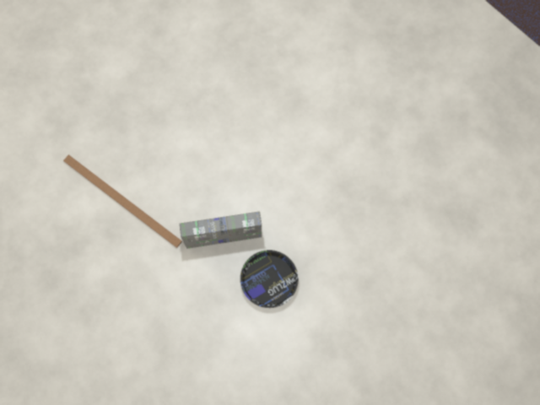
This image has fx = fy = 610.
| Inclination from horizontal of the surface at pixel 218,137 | 0° |
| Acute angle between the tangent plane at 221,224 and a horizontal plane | 0° |
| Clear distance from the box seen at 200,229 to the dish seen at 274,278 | 21 mm |
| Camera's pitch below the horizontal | 73° |
